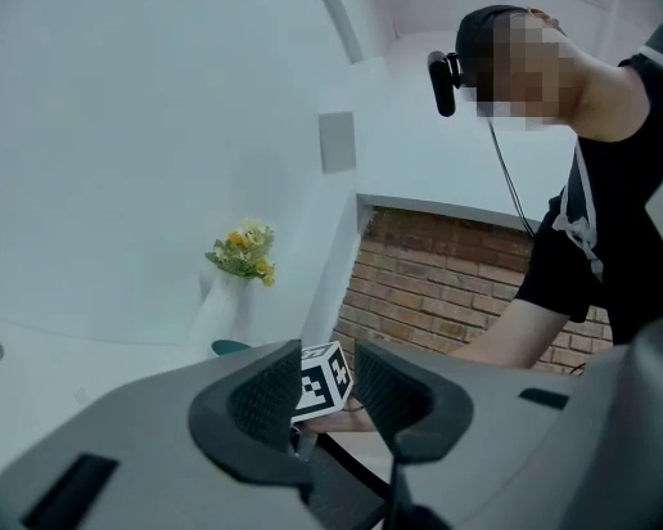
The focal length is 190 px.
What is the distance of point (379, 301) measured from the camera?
72.7 cm

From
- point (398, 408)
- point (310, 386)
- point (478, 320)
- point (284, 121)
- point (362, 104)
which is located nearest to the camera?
point (398, 408)

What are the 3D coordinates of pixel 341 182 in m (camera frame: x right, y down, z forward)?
(0.037, -0.315, 0.694)

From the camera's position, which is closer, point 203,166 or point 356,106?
point 203,166

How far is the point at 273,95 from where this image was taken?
43.3cm

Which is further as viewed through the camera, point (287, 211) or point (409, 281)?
point (409, 281)

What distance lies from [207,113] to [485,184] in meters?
0.841

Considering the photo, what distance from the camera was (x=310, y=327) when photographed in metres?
0.652

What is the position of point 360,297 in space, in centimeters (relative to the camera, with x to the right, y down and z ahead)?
(11.4, 13.1, 76.1)

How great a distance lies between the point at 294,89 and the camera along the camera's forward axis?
48.5 cm

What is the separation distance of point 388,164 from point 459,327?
0.665 m

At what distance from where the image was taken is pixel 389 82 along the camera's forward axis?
0.804 meters

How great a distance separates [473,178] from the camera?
0.554 m

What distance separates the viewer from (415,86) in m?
0.739

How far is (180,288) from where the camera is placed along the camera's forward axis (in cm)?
37.8

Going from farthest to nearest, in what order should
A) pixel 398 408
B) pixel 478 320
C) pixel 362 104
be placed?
pixel 362 104 → pixel 478 320 → pixel 398 408

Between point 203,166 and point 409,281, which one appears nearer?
point 203,166

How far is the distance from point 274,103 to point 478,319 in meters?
0.955

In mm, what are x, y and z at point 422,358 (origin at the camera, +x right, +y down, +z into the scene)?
(43, 45, 84)

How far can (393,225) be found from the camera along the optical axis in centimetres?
77.8

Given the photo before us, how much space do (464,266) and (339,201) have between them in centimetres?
51.7

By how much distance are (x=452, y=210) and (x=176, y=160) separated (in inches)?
31.58

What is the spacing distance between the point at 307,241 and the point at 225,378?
2.067ft
